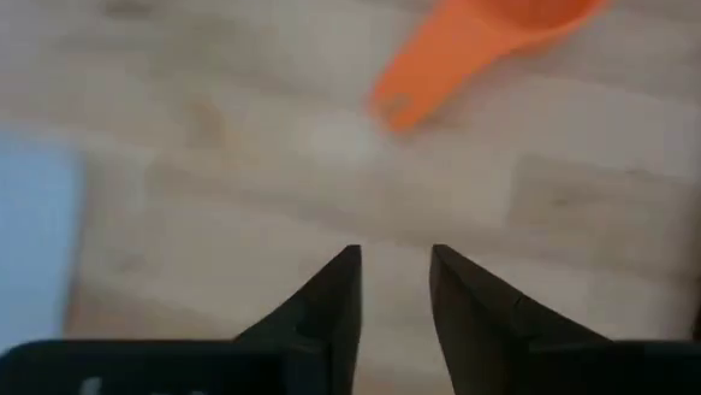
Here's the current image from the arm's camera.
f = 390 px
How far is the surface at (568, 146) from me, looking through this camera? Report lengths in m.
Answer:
I'd say 0.213 m.
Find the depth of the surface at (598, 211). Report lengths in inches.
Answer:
Close to 8.3 in.
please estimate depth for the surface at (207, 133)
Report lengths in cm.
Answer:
That's 23.9 cm.
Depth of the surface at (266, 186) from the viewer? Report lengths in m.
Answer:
Around 0.233 m.
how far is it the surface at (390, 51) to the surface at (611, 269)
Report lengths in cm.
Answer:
I'd say 17.6 cm.
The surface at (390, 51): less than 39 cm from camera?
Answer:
yes
